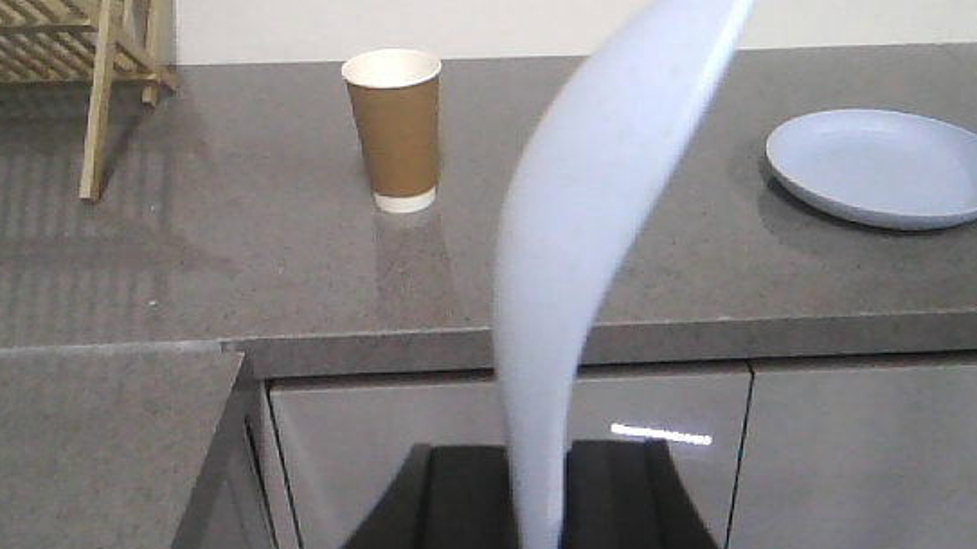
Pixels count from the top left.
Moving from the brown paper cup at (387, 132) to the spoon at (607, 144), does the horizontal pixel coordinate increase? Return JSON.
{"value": "yes"}
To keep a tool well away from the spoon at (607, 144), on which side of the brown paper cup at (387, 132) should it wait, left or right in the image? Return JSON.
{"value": "left"}
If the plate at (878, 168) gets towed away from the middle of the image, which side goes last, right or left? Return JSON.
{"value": "left"}
